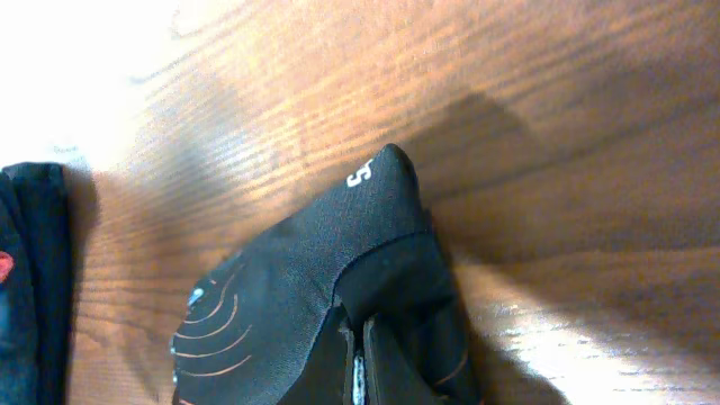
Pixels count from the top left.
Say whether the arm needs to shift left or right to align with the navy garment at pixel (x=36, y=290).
Left
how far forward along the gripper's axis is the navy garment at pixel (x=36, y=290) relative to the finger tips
7.7 inches
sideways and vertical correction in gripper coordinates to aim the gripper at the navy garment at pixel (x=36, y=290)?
11.8 inches to the left, then 5.7 inches down
